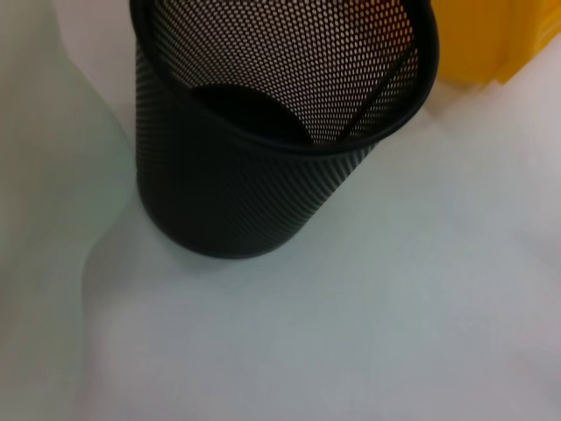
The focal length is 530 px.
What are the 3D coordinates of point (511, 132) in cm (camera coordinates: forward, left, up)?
(28.5, -12.5, 4.3)

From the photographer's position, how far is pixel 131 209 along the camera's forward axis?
0.221 metres

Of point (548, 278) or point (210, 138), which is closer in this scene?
point (210, 138)

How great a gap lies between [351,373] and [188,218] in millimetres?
93

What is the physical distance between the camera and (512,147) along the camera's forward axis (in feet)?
0.924

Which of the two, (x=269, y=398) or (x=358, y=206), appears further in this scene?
(x=358, y=206)

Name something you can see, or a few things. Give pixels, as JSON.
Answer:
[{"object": "black mesh pen holder", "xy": [262, 132]}]

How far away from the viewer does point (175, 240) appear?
0.721ft

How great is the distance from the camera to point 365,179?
0.834ft

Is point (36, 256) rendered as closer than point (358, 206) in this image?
Yes

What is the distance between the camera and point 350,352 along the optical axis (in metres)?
0.224

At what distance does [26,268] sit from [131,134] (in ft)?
0.231

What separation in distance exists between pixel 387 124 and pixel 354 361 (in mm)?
118

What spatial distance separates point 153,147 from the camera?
0.170 m

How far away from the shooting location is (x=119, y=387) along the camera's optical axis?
0.199 meters

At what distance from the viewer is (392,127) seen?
0.462 feet

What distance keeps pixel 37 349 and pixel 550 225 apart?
24.0cm

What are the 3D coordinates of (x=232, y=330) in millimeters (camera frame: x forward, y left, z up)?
(216, 17, -47)
